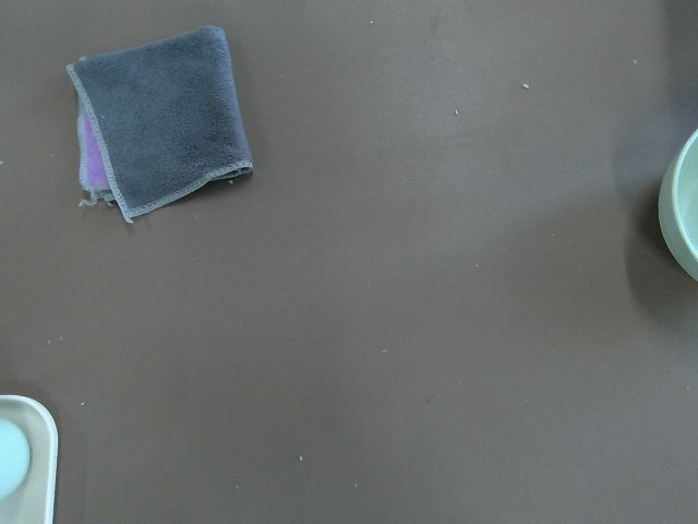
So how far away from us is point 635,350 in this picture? 35.3 cm
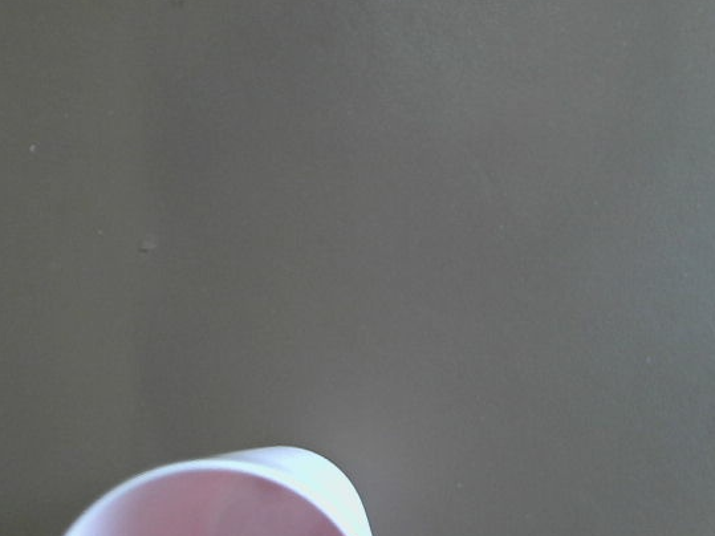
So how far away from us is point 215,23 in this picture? 23.1 cm
